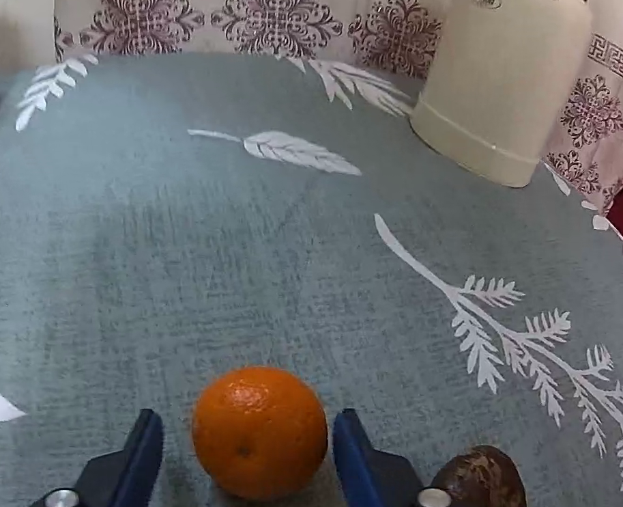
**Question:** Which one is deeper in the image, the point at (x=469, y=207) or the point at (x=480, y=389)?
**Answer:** point at (x=469, y=207)

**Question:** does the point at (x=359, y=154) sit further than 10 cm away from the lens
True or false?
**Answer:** True

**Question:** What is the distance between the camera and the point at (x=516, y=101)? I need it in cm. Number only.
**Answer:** 28.7

